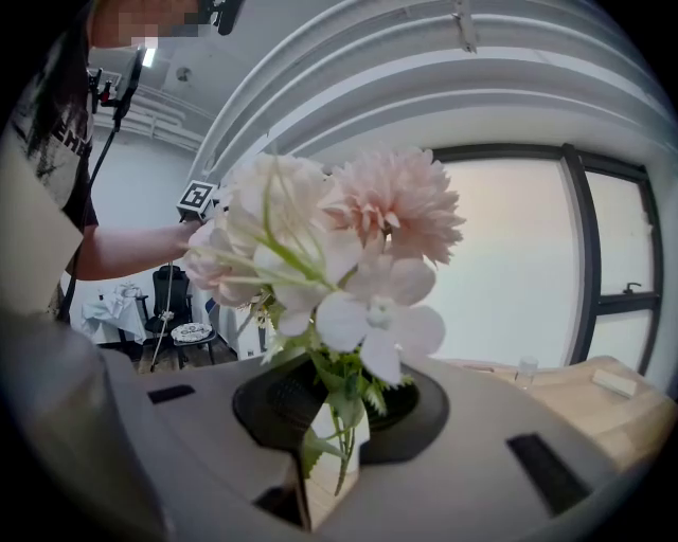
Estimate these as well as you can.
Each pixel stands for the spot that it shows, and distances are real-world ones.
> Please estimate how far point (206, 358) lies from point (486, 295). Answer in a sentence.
Going straight from point (206, 358) to point (486, 295) covers 106.4 inches.
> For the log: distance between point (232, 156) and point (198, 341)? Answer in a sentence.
The direct distance between point (232, 156) and point (198, 341) works out to 65.2 inches.
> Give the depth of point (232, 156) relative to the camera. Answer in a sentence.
Point (232, 156) appears at a camera distance of 39.4 inches.
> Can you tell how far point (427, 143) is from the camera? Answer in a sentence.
Point (427, 143) has a depth from the camera of 27.5 inches.
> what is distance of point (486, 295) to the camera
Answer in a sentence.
Relative to the camera, point (486, 295) sits at a depth of 25.9 inches.
